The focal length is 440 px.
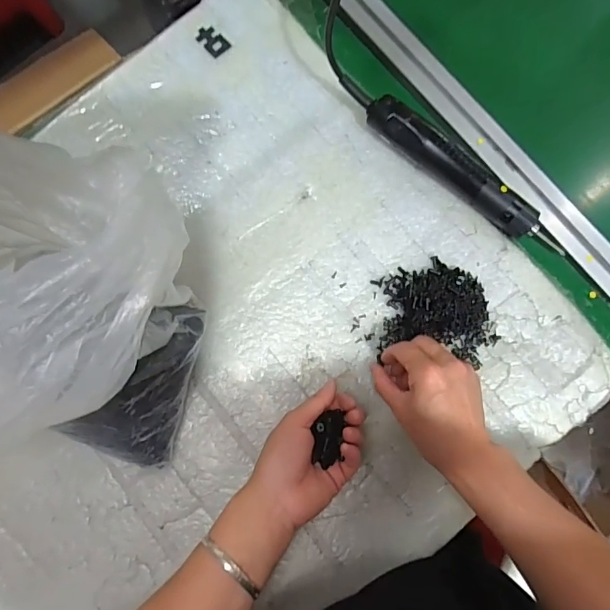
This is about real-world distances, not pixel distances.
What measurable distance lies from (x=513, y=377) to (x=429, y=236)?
160 millimetres

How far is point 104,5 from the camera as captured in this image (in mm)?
1429

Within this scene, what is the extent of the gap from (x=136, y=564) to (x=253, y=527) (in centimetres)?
15.4

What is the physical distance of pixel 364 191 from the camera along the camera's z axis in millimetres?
459

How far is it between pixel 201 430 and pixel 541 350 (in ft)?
1.114

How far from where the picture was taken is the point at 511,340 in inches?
17.01

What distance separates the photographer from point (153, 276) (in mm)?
233

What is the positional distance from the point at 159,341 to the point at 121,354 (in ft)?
0.435

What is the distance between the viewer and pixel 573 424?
42.2cm

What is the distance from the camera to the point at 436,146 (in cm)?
43.2

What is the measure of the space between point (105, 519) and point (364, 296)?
1.049 ft

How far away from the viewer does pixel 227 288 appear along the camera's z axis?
0.443m

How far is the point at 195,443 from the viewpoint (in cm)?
41.5

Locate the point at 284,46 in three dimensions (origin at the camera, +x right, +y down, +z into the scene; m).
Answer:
(-0.022, -0.288, 0.489)

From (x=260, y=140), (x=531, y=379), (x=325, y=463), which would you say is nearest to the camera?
(x=325, y=463)

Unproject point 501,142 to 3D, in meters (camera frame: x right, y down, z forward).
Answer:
(0.212, -0.175, 0.474)

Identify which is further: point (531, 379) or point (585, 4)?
point (585, 4)

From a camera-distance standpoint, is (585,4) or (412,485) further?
(585,4)

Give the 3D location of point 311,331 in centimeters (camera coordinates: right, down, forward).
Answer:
(0.6, 2.6, 43.5)

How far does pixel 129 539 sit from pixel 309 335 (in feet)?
0.818

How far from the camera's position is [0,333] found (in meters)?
0.211

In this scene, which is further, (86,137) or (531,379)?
(86,137)

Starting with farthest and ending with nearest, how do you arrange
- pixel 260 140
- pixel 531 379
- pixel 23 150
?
pixel 260 140 > pixel 531 379 > pixel 23 150
